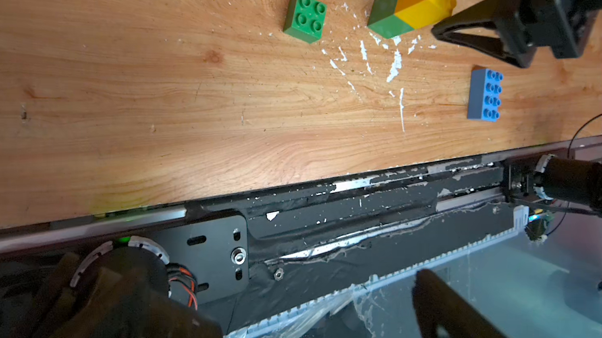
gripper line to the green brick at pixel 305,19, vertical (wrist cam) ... up 61 millimetres
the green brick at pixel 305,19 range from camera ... 244 millimetres
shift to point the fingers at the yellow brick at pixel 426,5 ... right 131 millimetres, then up 72 millimetres
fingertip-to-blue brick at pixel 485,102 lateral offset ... right 268 millimetres
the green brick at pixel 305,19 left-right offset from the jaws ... right 24 millimetres
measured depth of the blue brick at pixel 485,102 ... 352 millimetres
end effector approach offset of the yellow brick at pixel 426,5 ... 200 millimetres
